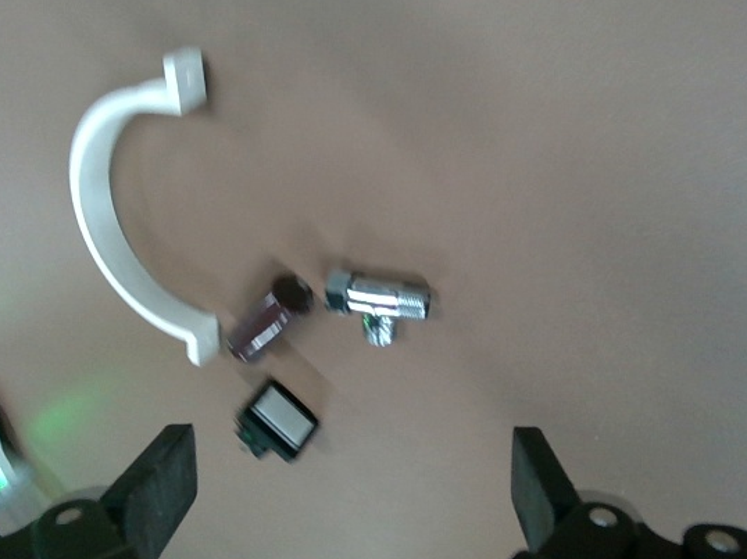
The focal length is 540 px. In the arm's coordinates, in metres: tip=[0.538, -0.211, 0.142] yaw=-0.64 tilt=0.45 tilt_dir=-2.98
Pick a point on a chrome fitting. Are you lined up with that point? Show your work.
Chrome fitting: at (379, 300)
Where the gripper would land: (455, 262)
Gap right in the picture ≈ -0.039 m
Gap up in the picture ≈ -0.020 m
Picture right, in the arm's axes = (cos(yaw), sin(yaw)) = (cos(-0.64), sin(-0.64)) = (0.802, -0.597)
Picture up, in the arm's axes = (-sin(yaw), cos(yaw)) = (0.597, 0.802)
Move = gap right × picture right + gap up × picture up = -0.039 × (0.802, -0.597) + (-0.020) × (0.597, 0.802) = (-0.043, 0.007) m
Target = tip + move = (0.538, -0.211) + (-0.043, 0.007) = (0.495, -0.204) m
Length of the move = √((-0.043)² + 0.007²) = 0.044 m
Lined up (within 0.02 m)? 0.044 ≥ 0.02, so no
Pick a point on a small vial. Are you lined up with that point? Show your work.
Small vial: at (267, 321)
Where the gripper would land: (455, 262)
Gap right in the picture ≈ -0.107 m
Gap up in the picture ≈ -0.041 m
Picture right, in the arm's axes = (cos(yaw), sin(yaw)) = (cos(-0.64), sin(-0.64)) = (0.802, -0.597)
Picture up, in the arm's axes = (-sin(yaw), cos(yaw)) = (0.597, 0.802)
Move = gap right × picture right + gap up × picture up = -0.107 × (0.802, -0.597) + (-0.041) × (0.597, 0.802) = (-0.110, 0.031) m
Target = tip + move = (0.538, -0.211) + (-0.110, 0.031) = (0.428, -0.180) m
Length of the move = √((-0.110)² + 0.031²) = 0.114 m
Lined up (within 0.02 m)? 0.114 ≥ 0.02, so no
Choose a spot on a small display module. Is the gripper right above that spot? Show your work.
Small display module: at (279, 420)
Where the gripper would land: (455, 262)
Gap right in the picture ≈ -0.113 m
Gap up in the picture ≈ -0.124 m
Picture right, in the arm's axes = (cos(yaw), sin(yaw)) = (cos(-0.64), sin(-0.64)) = (0.802, -0.597)
Picture up, in the arm's axes = (-sin(yaw), cos(yaw)) = (0.597, 0.802)
Move = gap right × picture right + gap up × picture up = -0.113 × (0.802, -0.597) + (-0.124) × (0.597, 0.802) = (-0.165, -0.032) m
Target = tip + move = (0.538, -0.211) + (-0.165, -0.032) = (0.373, -0.243) m
Length of the move = √((-0.165)² + (-0.032)²) = 0.168 m
Lined up (within 0.02 m)? 0.168 ≥ 0.02, so no
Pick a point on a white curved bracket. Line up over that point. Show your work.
White curved bracket: at (113, 233)
Where the gripper would land: (455, 262)
Gap right in the picture ≈ -0.235 m
Gap up in the picture ≈ -0.006 m, after correcting for the viewing angle (in raw pixels, the point is above the landing spot)
Picture right, in the arm's axes = (cos(yaw), sin(yaw)) = (cos(-0.64), sin(-0.64)) = (0.802, -0.597)
Picture up, in the arm's axes = (-sin(yaw), cos(yaw)) = (0.597, 0.802)
Move = gap right × picture right + gap up × picture up = -0.235 × (0.802, -0.597) + (-0.006) × (0.597, 0.802) = (-0.192, 0.135) m
Target = tip + move = (0.538, -0.211) + (-0.192, 0.135) = (0.346, -0.076) m
Length of the move = √((-0.192)² + 0.135²) = 0.235 m
Lined up before the move (within 0.02 m)? 0.235 ≥ 0.02, so no
